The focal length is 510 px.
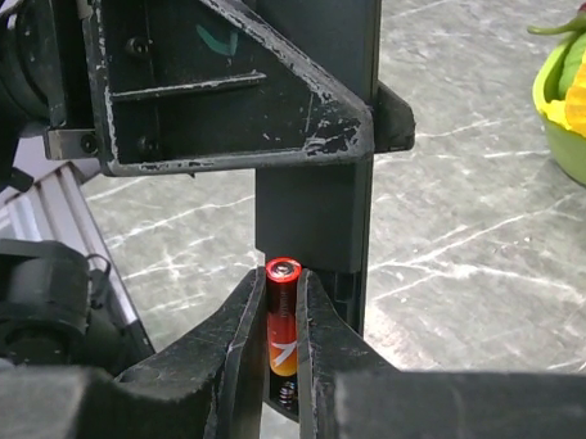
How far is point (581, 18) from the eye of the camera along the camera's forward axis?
1.427 ft

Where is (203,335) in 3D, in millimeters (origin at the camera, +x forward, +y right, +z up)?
(95, -17, -22)

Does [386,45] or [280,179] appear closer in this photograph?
[280,179]

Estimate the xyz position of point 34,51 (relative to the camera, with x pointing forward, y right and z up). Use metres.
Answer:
(0.186, -0.095, 0.062)

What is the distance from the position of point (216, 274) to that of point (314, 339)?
0.415 meters

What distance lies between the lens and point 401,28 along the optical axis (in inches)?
25.48

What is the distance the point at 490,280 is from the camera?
1.373 feet

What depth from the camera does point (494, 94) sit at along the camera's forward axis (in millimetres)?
539

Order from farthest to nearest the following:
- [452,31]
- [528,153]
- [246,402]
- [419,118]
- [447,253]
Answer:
[452,31] > [419,118] > [528,153] > [447,253] > [246,402]

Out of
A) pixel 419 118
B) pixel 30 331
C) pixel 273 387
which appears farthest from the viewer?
pixel 419 118

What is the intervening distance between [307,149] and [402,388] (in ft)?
0.343

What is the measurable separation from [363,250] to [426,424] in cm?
11.8

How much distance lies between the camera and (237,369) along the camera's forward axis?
82 millimetres

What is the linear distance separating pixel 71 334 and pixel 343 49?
1.049 feet

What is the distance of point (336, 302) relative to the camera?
15.2cm

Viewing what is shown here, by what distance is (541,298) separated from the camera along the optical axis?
398 millimetres

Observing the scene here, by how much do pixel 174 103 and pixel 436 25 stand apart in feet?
1.848

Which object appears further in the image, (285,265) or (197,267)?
(197,267)

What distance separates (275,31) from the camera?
13.9 centimetres

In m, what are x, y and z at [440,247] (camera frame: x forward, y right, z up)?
(0.449, 0.131, -0.025)

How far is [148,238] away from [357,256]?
1.446 ft

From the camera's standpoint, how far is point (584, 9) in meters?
0.437
